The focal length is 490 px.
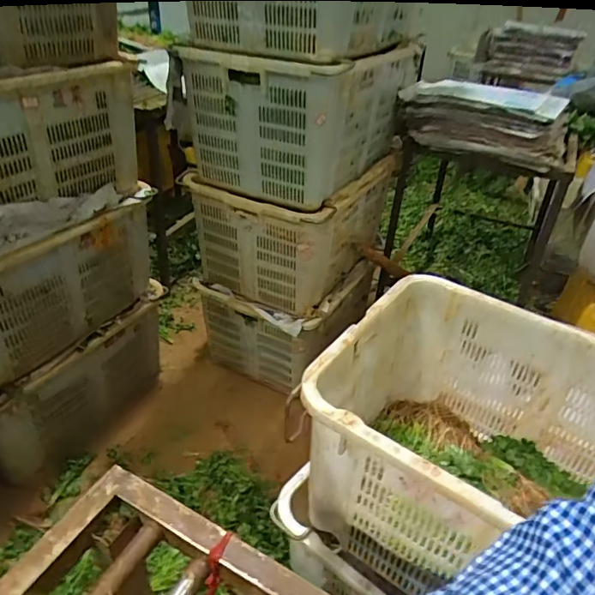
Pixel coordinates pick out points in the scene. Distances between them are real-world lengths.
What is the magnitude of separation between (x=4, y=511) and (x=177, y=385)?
57.9cm

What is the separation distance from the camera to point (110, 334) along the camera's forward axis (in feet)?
4.612

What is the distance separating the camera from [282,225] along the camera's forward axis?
51.29 inches

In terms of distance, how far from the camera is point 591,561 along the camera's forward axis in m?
0.300

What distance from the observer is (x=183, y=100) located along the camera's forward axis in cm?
134.3

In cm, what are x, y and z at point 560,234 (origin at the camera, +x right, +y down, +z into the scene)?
(132.3, -31.7, 244.6)

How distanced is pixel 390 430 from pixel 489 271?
5.557 ft

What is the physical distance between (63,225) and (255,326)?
2.093 feet

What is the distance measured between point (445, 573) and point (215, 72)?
3.667ft

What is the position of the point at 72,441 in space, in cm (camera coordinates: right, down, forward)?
(-64.9, 41.7, 140.1)

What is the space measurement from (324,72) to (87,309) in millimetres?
861

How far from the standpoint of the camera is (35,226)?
1083 millimetres

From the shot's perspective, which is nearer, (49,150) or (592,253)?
(49,150)

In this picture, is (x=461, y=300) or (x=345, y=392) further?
(x=461, y=300)

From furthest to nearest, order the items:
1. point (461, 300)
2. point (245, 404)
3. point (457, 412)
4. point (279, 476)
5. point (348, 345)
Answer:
point (245, 404) > point (279, 476) > point (457, 412) > point (461, 300) > point (348, 345)

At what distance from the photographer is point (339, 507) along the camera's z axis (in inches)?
32.22

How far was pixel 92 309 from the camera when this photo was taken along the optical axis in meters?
1.331

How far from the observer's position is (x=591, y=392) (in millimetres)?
932

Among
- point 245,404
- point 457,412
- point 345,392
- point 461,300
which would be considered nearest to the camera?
point 345,392

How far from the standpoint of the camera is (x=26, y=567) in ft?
1.392

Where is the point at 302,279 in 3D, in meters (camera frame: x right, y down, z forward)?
(0.014, -0.052, 1.433)

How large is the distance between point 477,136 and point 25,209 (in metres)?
1.308

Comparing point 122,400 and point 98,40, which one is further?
point 122,400
